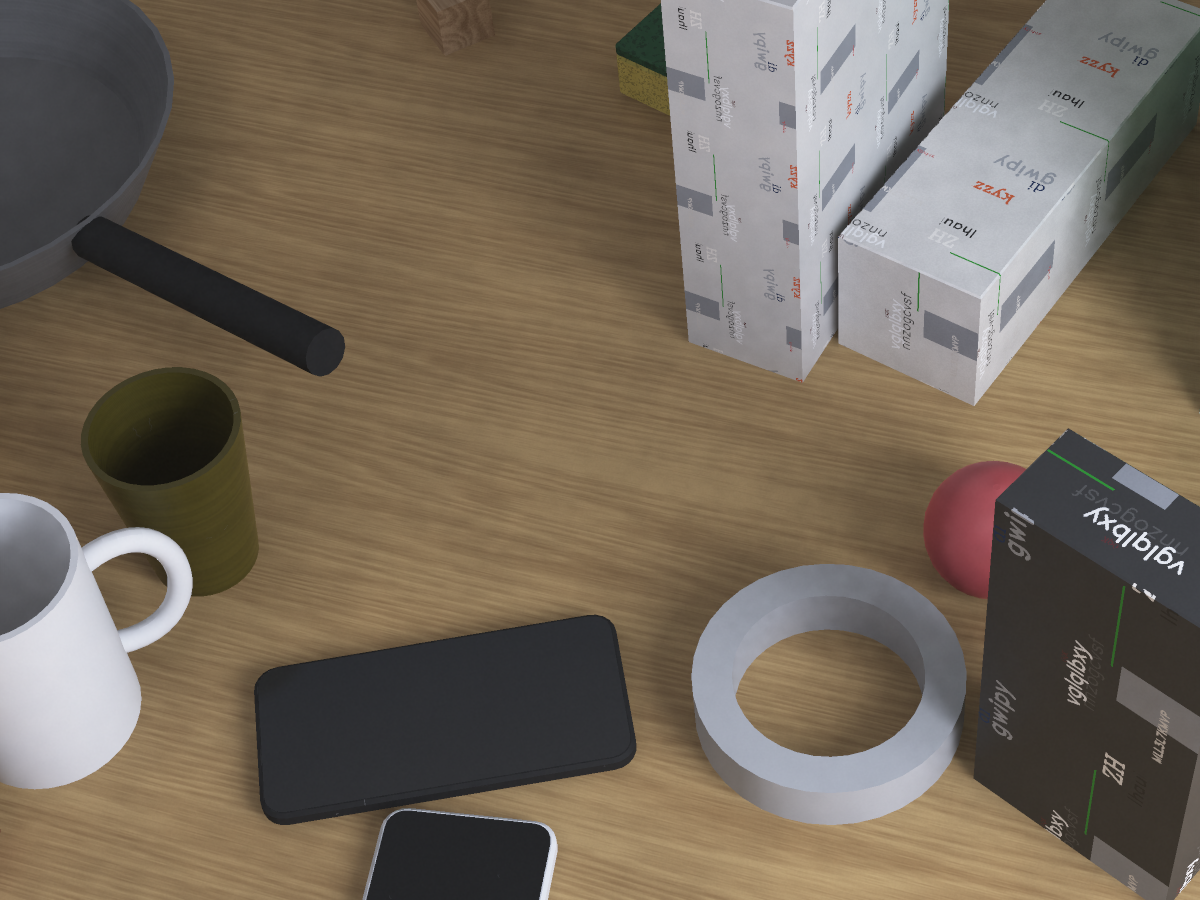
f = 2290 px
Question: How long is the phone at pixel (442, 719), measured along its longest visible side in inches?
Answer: 6.0

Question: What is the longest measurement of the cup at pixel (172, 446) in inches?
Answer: 3.9

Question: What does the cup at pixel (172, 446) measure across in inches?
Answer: 2.3

